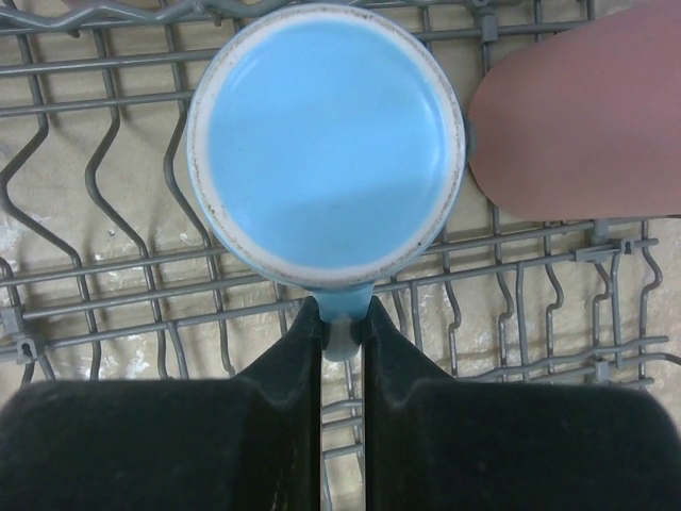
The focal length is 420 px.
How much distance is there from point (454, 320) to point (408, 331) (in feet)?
0.086

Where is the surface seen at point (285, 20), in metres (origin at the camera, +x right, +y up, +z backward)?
(-0.013, 0.052, -0.089)

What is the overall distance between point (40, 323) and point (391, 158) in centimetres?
18.8

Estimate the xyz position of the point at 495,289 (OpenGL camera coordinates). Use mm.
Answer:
(81, -15, -228)

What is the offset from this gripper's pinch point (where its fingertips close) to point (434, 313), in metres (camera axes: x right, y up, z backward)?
(0.048, -0.012, -0.076)

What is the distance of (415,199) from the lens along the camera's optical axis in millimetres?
96

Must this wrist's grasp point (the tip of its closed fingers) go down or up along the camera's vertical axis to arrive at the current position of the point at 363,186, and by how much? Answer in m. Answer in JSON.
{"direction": "up", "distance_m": 0.033}

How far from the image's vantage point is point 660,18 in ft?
0.386

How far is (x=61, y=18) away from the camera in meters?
0.171

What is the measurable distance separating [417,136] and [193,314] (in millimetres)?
152

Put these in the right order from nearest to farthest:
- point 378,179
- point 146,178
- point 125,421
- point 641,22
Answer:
point 125,421, point 378,179, point 641,22, point 146,178

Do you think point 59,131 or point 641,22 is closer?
point 641,22

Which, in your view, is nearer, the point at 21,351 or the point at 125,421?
the point at 125,421

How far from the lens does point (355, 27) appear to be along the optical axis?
9.1 cm

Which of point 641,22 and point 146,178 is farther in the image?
point 146,178

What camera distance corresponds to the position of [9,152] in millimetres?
179

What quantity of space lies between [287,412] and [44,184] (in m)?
0.184

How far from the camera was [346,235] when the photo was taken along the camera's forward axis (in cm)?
9.6

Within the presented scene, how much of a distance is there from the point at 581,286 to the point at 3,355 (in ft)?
0.971

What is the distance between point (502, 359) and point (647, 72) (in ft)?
0.526

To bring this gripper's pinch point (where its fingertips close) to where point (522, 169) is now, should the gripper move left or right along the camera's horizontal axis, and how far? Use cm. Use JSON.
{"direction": "right", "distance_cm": 7.4}

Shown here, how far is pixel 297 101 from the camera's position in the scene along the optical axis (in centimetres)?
9.2

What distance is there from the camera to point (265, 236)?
94mm

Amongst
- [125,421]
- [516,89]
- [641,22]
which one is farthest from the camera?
[516,89]

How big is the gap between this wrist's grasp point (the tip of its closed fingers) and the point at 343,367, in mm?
83

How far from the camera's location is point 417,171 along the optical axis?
95 millimetres

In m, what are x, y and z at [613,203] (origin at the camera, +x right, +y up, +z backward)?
(0.097, 0.021, -0.150)
